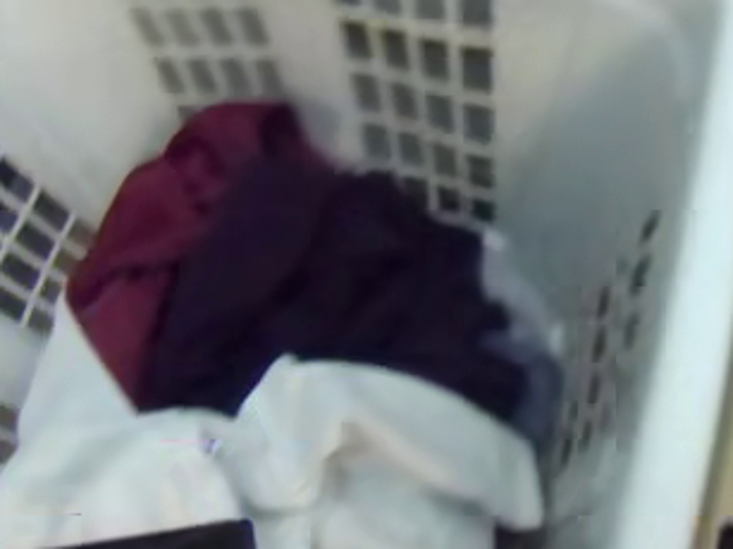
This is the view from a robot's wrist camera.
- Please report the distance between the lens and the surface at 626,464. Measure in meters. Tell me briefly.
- The depth of the surface at 626,464 is 0.211m.
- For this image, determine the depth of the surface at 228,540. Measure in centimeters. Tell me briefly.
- The surface at 228,540 appears at a camera distance of 10.3cm.
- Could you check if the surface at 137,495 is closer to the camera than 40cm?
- Yes
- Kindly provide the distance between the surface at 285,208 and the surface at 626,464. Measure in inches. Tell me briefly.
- As the crow flies, the surface at 285,208 to the surface at 626,464 is 8.9in.
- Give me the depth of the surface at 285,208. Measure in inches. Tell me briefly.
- The surface at 285,208 sits 15.4in from the camera.
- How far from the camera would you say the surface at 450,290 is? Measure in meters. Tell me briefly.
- The surface at 450,290 sits 0.452m from the camera.
